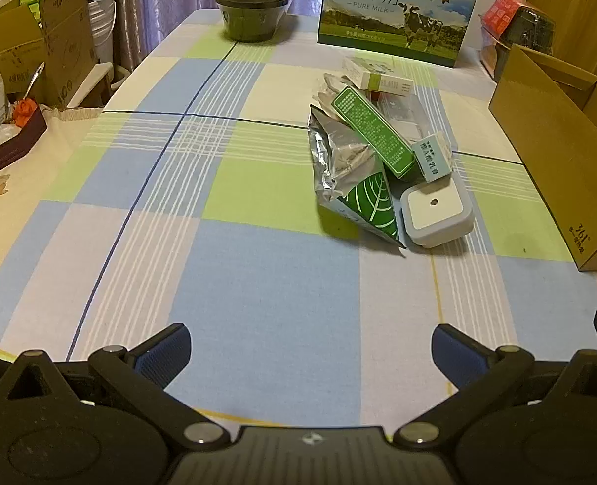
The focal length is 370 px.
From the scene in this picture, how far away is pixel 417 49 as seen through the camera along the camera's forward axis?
23.63 inches

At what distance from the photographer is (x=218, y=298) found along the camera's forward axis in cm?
28.4

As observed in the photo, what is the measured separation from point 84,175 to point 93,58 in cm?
118.7

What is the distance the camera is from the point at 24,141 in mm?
758

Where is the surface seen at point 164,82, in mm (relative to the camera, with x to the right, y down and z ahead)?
(-201, -237, 489)

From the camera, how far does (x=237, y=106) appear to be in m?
0.460

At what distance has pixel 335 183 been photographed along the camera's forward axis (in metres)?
0.320

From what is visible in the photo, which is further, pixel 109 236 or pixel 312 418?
pixel 109 236

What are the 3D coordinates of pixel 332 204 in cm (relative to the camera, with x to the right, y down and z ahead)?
(2.8, -3.2, 30.3)

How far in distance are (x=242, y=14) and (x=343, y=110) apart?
325 millimetres

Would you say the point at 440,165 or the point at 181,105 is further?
the point at 181,105

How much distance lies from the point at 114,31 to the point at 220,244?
5.159 feet

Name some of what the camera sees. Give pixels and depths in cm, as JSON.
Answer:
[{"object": "blue-and-white medicine box", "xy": [433, 155], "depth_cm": 30.9}, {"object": "milk carton case", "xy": [398, 5], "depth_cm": 53.6}, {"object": "green carton", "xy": [376, 131], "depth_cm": 35.9}, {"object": "table", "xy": [245, 239], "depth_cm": 32.4}, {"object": "white lidded square container", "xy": [435, 215], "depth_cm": 31.3}, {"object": "white box", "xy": [380, 79], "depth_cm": 42.6}]

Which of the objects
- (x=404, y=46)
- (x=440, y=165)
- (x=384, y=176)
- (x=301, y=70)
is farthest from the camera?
(x=404, y=46)

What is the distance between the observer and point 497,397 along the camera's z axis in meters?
0.067

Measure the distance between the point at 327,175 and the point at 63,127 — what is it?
89.4cm

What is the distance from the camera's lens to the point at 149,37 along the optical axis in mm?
1434

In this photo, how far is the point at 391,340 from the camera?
0.895ft
